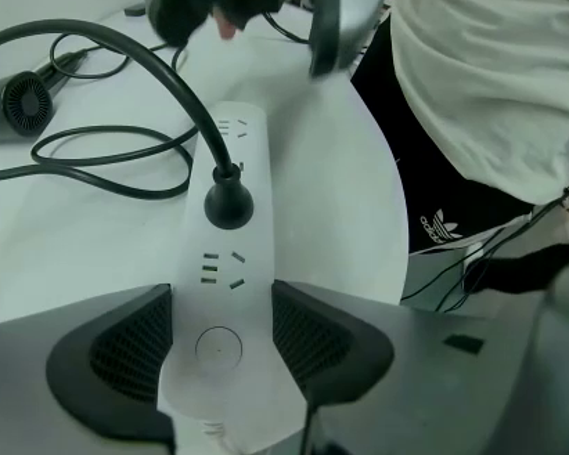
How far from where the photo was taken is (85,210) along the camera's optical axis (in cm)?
11.9

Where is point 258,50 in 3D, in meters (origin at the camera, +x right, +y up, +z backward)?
(-0.024, 0.259, -0.241)

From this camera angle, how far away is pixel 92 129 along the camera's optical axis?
0.13 m

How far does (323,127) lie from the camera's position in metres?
0.21

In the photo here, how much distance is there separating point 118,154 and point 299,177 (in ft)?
0.55

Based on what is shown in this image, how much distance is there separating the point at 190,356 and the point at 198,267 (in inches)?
1.83

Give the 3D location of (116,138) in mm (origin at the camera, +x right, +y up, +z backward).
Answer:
(-156, 80, -143)

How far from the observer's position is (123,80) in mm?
164

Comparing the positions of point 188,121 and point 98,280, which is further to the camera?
point 188,121

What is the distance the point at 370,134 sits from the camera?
0.23 metres

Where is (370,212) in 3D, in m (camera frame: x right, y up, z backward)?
(0.078, 0.012, -0.194)

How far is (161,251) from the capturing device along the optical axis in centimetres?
13.2

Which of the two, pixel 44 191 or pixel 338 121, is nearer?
pixel 44 191

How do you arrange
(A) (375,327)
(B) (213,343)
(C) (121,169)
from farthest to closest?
(C) (121,169)
(B) (213,343)
(A) (375,327)

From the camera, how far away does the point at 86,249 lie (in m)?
0.11

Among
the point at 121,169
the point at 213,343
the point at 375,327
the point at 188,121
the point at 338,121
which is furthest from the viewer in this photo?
the point at 338,121

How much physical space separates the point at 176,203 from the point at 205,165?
0.05 m

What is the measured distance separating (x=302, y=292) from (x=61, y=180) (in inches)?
8.44

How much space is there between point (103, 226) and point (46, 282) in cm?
6.7

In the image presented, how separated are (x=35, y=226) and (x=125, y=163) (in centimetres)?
10.2

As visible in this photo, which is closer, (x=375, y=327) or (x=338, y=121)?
(x=375, y=327)

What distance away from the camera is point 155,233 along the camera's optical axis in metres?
0.13

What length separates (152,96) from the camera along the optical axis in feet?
0.56
